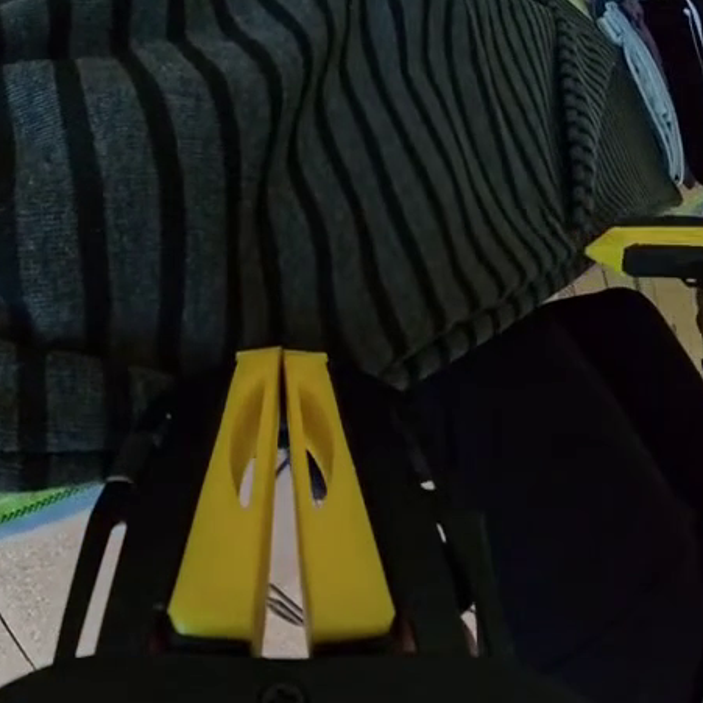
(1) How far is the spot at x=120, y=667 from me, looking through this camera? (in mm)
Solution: 44mm
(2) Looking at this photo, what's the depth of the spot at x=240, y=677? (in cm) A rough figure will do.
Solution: 5cm
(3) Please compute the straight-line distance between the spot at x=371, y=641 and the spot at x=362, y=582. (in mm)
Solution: 10mm
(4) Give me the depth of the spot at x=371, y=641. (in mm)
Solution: 61mm
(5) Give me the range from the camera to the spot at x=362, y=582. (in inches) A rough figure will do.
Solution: 3in
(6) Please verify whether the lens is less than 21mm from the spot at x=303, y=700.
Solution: No
